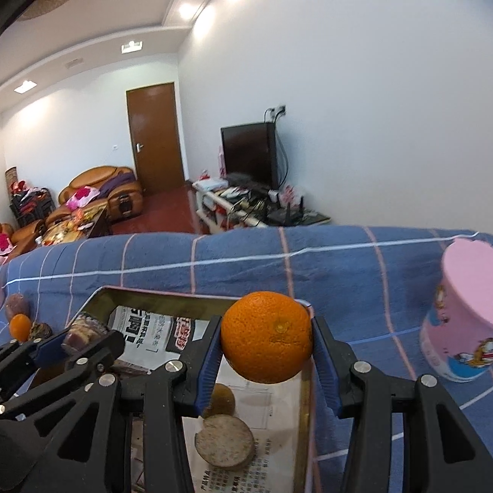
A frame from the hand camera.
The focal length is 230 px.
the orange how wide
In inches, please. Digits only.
1.6
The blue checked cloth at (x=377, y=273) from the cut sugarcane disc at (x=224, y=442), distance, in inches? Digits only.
7.4
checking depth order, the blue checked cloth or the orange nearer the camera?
orange
